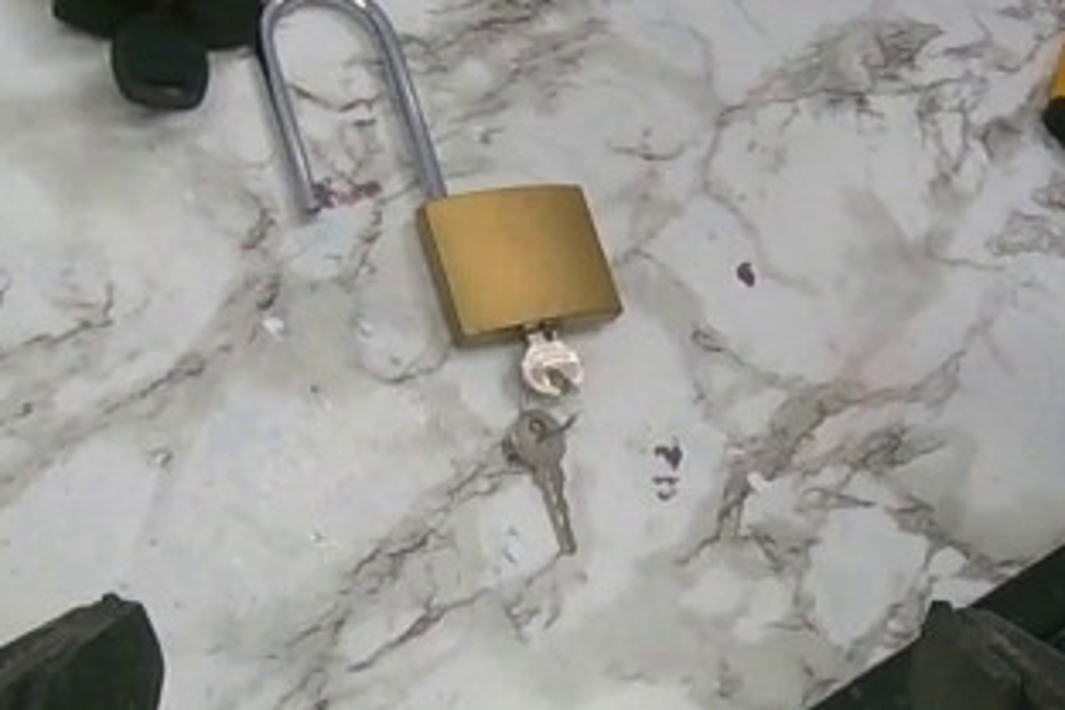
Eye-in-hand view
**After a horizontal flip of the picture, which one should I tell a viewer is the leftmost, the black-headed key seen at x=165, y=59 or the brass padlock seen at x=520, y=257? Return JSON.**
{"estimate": "the brass padlock"}

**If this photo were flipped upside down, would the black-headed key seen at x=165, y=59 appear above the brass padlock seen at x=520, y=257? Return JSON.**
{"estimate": "no"}

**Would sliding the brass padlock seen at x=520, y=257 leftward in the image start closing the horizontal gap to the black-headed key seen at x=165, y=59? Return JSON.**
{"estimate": "yes"}

